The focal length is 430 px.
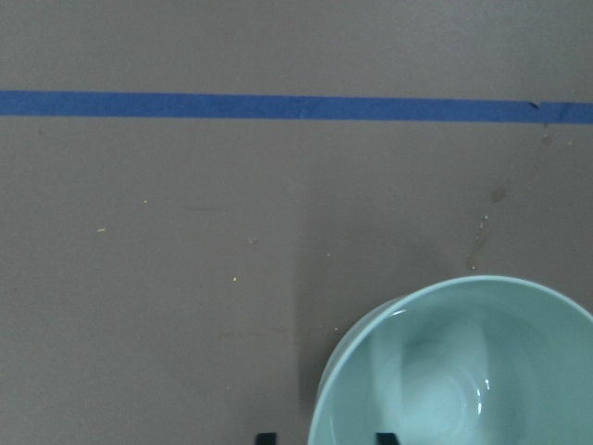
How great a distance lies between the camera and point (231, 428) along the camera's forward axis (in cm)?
17.7

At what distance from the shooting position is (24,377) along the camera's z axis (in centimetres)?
16.7

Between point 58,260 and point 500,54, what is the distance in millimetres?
211

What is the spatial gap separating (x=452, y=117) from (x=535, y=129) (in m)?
0.041

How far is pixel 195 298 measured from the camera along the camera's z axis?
0.176m

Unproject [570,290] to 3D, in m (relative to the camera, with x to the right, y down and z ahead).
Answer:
(0.126, 0.031, 0.198)

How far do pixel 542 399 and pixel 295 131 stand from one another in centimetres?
15.3

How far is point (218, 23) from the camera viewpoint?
18.1 centimetres

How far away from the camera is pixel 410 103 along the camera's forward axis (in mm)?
191

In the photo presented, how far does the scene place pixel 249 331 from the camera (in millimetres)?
179

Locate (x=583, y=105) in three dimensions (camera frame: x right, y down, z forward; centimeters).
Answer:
(13.5, -5.6, 20.2)

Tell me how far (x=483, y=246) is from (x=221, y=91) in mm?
133

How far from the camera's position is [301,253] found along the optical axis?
0.599ft

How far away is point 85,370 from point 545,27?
25.2 centimetres

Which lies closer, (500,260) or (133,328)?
(133,328)

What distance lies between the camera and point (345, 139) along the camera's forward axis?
0.612 feet

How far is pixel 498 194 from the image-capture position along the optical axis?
195 millimetres

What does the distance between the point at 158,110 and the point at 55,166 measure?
0.046 m

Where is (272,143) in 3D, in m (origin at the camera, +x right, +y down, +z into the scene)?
(-0.010, -0.034, 0.182)

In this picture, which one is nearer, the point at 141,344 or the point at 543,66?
the point at 141,344
